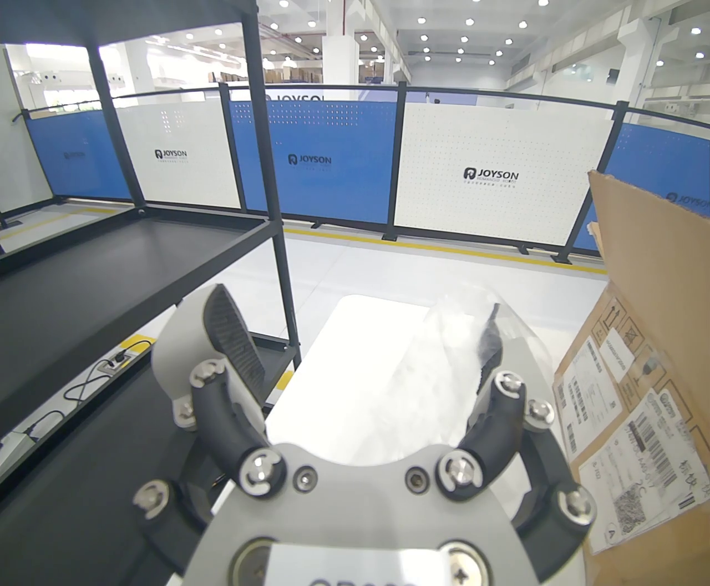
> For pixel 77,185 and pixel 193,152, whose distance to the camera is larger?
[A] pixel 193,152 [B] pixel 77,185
B
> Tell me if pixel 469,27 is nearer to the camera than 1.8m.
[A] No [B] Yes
A
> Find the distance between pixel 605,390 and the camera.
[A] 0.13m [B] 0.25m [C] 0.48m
B
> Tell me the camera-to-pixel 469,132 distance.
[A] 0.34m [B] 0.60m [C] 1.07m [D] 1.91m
D
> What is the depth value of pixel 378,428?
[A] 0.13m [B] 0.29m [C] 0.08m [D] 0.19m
B
